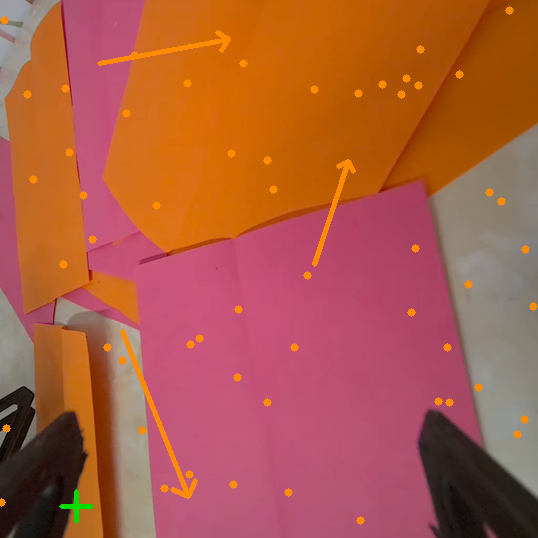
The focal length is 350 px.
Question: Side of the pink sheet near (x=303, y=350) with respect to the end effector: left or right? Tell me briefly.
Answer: Right, no doubt.

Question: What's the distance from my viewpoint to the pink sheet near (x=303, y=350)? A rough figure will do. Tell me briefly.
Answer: The pink sheet near (x=303, y=350) sits about 18 cm away.

